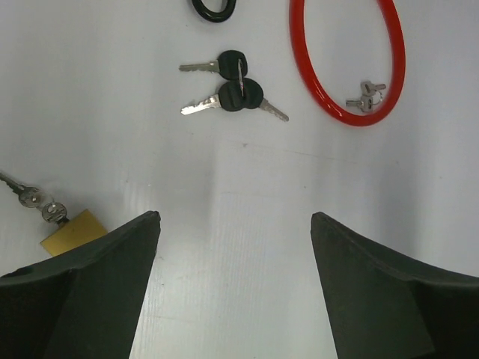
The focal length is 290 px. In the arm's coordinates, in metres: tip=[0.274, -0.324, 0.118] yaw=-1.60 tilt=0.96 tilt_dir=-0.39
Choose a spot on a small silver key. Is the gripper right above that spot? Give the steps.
Small silver key: at (31, 196)
Spot straight below the gripper: (177, 205)
Error right in the picture ≈ -0.103 m
Error up in the picture ≈ 0.009 m
Picture right, in the arm's axes = (cos(yaw), sin(yaw)) = (cos(-1.60), sin(-1.60)) = (-0.029, -1.000)
Picture up, in the arm's axes = (-sin(yaw), cos(yaw)) = (1.000, -0.029)
Move = error right · picture right + error up · picture up = -0.103 · (-0.029, -1.000) + 0.009 · (1.000, -0.029) = (0.012, 0.103) m
Goal = tip + move = (0.274, -0.324) + (0.012, 0.103) = (0.286, -0.221) m
Length of the move = √(0.012² + 0.103²) = 0.104 m
Lined up (within 0.02 m)? 0.104 ≥ 0.02, so no
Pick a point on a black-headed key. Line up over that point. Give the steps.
Black-headed key: at (255, 100)
Spot straight below the gripper: (177, 205)
Error right in the picture ≈ 0.071 m
Error up in the picture ≈ 0.096 m
Picture right, in the arm's axes = (cos(yaw), sin(yaw)) = (cos(-1.60), sin(-1.60)) = (-0.029, -1.000)
Picture up, in the arm's axes = (-sin(yaw), cos(yaw)) = (1.000, -0.029)
Move = error right · picture right + error up · picture up = 0.071 · (-0.029, -1.000) + 0.096 · (1.000, -0.029) = (0.094, -0.074) m
Goal = tip + move = (0.274, -0.324) + (0.094, -0.074) = (0.368, -0.398) m
Length of the move = √(0.094² + (-0.074)²) = 0.120 m
Lined up already (within 0.02 m)? 0.120 ≥ 0.02, so no
